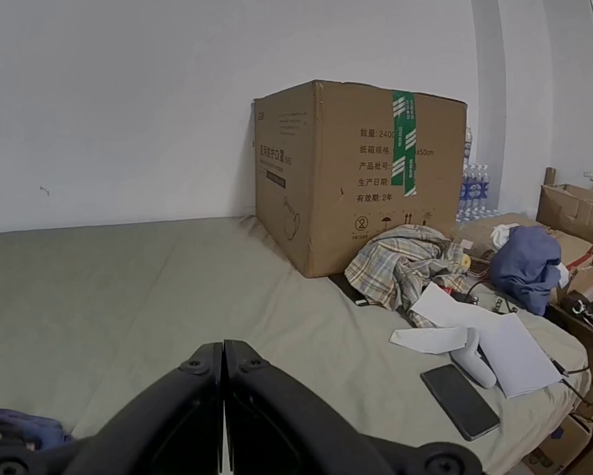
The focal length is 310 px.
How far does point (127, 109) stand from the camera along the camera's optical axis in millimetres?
998

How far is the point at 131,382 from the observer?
407mm

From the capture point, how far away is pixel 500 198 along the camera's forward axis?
1.673 metres

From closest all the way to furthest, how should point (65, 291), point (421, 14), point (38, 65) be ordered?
point (65, 291)
point (38, 65)
point (421, 14)

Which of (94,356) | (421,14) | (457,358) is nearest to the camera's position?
(94,356)

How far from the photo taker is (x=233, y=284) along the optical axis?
0.745 m

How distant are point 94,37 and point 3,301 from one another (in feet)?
3.367

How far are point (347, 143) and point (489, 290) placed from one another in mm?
544

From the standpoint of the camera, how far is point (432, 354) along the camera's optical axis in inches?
21.06

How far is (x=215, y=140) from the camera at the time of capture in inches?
46.21

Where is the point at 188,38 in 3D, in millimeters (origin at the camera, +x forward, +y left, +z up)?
(982, 391, 785)

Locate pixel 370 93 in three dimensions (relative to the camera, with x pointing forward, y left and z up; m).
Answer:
(0.698, -0.196, 0.346)

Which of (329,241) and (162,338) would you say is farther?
(329,241)

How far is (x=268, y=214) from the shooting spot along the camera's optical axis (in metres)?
1.120

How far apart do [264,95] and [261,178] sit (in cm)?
35.7

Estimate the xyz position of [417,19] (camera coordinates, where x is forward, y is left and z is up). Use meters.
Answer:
(1.287, -0.703, 1.100)

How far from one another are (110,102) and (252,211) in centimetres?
76.3

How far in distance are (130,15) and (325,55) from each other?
842mm

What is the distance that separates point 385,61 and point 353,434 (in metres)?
1.583

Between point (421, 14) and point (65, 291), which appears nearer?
point (65, 291)

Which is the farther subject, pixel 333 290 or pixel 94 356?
pixel 333 290

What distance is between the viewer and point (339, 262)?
0.828 m

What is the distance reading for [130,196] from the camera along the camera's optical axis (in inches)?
43.98
